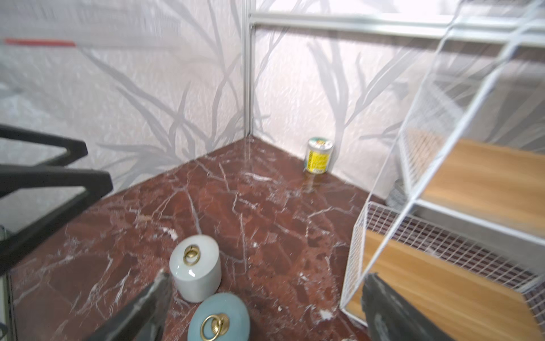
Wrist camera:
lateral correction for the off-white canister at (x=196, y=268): left
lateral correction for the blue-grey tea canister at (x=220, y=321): left
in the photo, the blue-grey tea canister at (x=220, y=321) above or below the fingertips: below
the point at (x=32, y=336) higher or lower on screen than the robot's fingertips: lower
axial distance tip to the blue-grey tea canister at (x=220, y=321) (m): 0.067
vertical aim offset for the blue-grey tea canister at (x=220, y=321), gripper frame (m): down 0.163
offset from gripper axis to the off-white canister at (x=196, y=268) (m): left 0.106, then down 0.159
